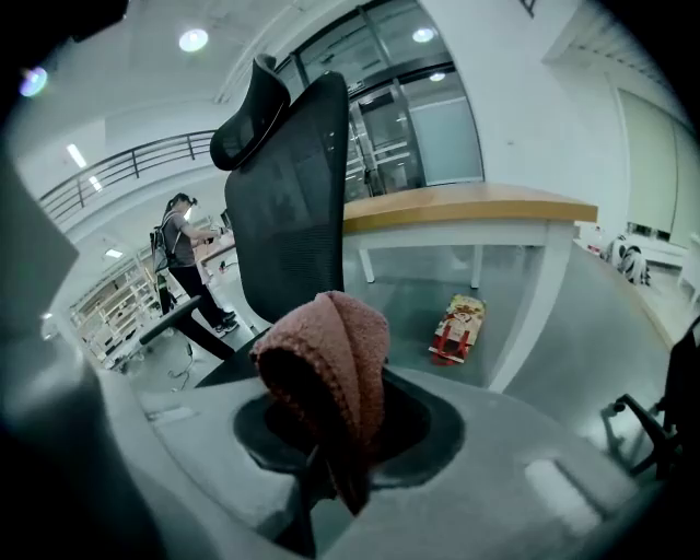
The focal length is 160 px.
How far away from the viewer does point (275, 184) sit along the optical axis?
0.873 feet

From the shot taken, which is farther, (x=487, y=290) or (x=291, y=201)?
(x=487, y=290)

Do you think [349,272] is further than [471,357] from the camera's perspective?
Yes

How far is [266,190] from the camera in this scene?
0.287 meters

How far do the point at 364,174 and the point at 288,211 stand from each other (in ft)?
9.231

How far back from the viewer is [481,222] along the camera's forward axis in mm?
186

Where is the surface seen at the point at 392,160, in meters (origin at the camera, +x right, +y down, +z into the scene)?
(0.620, -1.895, 2.140)

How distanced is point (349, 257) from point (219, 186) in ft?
12.989

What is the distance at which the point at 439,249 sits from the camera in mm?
1760

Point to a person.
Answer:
(183, 253)

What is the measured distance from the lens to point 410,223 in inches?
9.57

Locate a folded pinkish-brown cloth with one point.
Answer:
(328, 351)

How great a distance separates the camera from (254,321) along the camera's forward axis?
1506 millimetres

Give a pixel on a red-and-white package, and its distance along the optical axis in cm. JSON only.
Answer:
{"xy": [459, 326], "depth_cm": 70.0}

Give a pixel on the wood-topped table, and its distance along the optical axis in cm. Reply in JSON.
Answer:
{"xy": [471, 208], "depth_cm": 17.9}

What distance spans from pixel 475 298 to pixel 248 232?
4.307ft

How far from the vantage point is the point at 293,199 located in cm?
25.1

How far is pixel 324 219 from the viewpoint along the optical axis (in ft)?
0.748

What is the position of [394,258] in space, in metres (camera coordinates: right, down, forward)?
(0.490, -0.301, 1.845)

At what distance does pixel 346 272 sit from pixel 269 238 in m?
1.541
